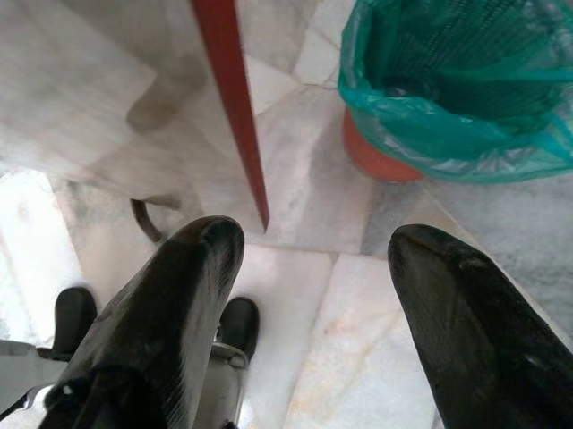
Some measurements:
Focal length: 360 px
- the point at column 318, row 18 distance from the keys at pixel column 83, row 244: not in the image
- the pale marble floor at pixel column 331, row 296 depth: 640 millimetres
